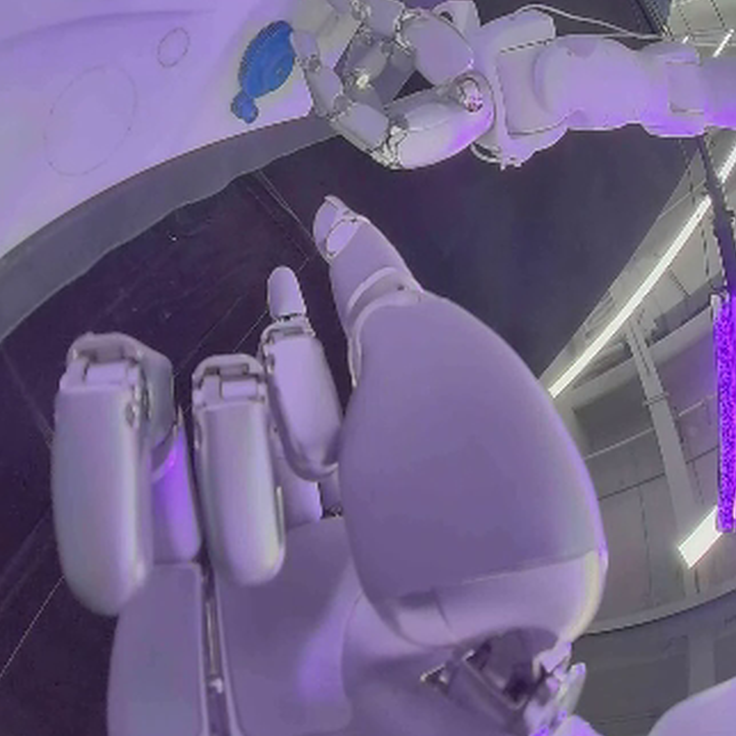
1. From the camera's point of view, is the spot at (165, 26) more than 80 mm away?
yes
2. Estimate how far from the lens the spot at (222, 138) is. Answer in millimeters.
approximately 251 mm
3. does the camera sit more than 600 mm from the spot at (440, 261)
yes
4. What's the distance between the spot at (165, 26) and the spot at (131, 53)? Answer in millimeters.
approximately 24 mm
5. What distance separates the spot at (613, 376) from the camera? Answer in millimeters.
approximately 2115 mm
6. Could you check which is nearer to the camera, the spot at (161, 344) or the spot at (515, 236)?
the spot at (161, 344)
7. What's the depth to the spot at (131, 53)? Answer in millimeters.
approximately 105 mm
